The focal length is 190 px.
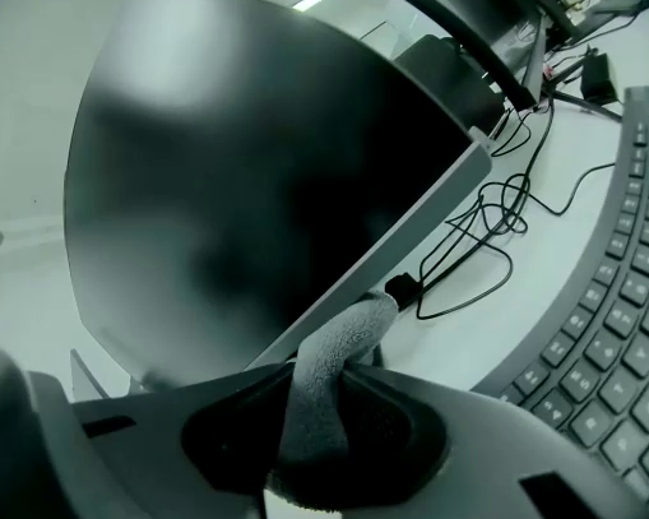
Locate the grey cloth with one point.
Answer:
(339, 341)

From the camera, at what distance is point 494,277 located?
0.160 m

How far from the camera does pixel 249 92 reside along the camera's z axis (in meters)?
0.079

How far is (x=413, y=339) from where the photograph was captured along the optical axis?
0.640ft

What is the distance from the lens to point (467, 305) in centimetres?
16.9

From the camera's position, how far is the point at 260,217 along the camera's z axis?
110 mm

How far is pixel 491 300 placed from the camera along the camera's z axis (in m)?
0.149

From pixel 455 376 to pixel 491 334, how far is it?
0.154ft

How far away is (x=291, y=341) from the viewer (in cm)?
13.7

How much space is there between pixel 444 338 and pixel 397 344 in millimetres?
58

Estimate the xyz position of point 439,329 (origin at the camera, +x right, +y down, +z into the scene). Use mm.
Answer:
(120, 72, 177)

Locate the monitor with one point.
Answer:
(251, 158)

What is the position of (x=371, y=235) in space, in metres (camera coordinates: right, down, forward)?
(0.026, -0.013, 0.105)

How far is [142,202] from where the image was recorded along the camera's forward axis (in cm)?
10.6
